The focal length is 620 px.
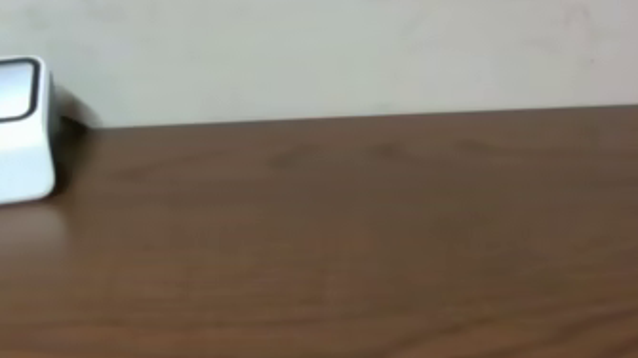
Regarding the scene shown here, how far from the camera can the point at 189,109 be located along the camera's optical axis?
596 mm

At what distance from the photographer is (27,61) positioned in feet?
1.661

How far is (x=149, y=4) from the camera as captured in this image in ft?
1.794

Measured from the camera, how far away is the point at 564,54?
0.606m

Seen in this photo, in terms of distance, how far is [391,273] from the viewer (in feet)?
1.282

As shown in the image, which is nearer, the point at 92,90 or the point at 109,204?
the point at 109,204

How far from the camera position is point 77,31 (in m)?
0.551

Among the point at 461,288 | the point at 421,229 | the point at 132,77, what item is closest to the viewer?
the point at 461,288

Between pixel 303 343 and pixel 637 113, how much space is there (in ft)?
1.432

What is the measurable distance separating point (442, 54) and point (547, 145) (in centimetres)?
12.6

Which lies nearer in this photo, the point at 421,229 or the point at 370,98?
the point at 421,229

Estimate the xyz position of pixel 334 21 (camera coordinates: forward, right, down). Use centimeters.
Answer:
(57.0, 1.2, -14.1)

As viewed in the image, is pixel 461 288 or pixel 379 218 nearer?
pixel 461 288

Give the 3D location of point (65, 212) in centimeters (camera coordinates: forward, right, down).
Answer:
(45.8, -19.5, 2.5)

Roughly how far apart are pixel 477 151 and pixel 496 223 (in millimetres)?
114

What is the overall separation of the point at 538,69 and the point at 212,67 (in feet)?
1.002

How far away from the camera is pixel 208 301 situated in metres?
0.365

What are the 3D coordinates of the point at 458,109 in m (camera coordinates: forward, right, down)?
(0.622, 0.133, -0.067)

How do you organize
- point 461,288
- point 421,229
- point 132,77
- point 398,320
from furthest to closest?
point 132,77 > point 421,229 > point 461,288 > point 398,320

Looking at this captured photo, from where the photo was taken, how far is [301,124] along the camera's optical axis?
0.594 m

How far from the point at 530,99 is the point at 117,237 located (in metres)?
0.414

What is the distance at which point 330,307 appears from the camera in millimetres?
362

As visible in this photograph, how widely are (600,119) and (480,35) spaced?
0.441 ft
